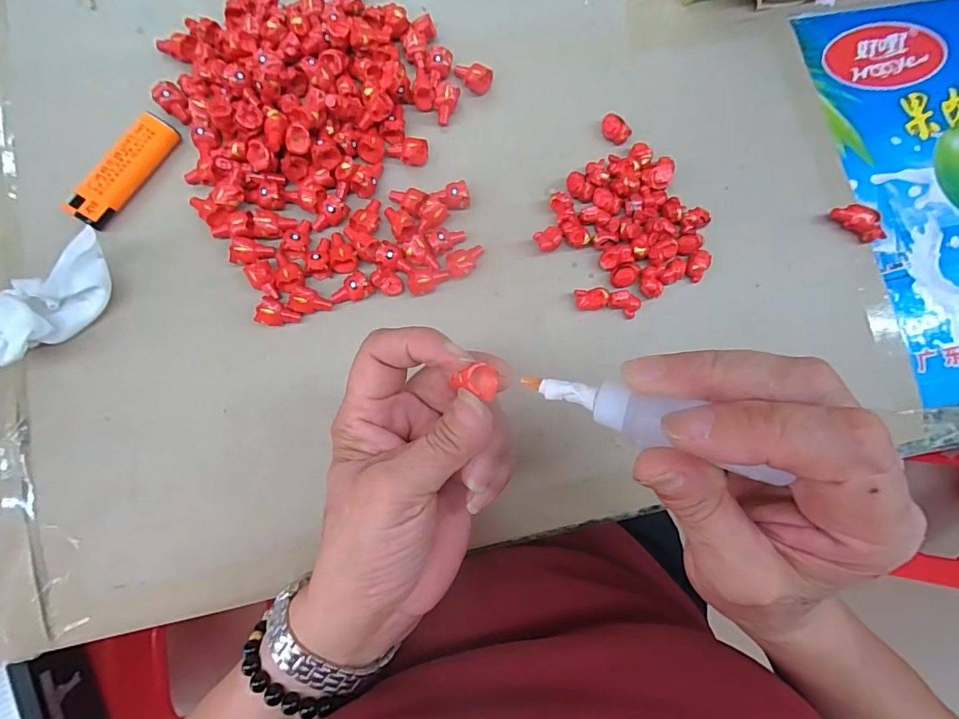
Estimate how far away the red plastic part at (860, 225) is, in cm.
32.4
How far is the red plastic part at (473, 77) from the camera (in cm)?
33.1
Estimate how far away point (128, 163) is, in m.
0.294
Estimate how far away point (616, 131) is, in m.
0.320
